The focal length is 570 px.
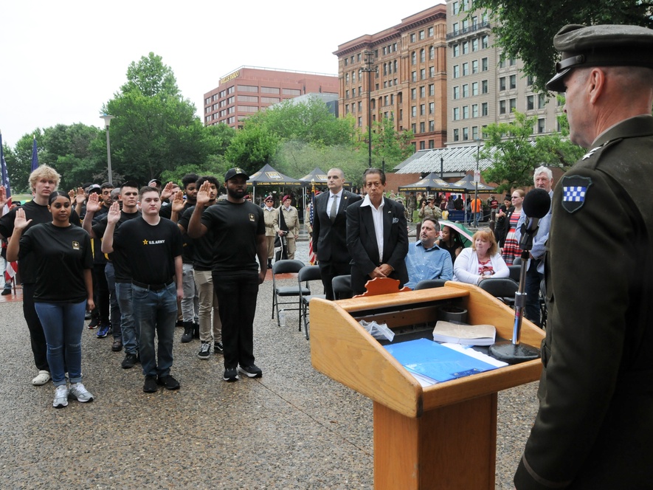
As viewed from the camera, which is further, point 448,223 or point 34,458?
point 448,223

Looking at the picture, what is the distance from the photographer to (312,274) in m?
8.27

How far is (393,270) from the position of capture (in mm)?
6081

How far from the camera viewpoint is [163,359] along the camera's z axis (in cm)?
569

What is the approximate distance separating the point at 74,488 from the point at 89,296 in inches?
94.7

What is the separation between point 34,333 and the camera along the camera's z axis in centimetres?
589

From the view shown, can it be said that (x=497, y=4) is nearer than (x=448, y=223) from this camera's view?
No

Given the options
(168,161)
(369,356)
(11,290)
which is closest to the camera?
(369,356)

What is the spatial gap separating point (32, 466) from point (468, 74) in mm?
82061

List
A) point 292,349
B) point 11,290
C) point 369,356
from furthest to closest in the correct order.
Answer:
point 11,290 → point 292,349 → point 369,356

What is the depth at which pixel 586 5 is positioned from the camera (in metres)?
11.5

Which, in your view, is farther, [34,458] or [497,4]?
[497,4]

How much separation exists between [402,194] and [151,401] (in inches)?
2044

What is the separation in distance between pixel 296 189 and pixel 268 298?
108 feet

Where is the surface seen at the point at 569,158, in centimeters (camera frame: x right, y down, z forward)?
(1315, -470, 3072)

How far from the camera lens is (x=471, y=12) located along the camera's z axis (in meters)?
14.2

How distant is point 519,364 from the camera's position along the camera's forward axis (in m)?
2.28

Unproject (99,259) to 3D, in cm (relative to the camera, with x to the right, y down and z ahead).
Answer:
(-316, 20, 793)

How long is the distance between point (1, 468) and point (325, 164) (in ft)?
183

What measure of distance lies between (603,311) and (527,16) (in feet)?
42.0

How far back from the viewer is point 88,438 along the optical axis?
450 cm

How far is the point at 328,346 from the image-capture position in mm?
2559

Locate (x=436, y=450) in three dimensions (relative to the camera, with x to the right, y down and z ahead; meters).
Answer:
(0.48, 0.90, 2.49)
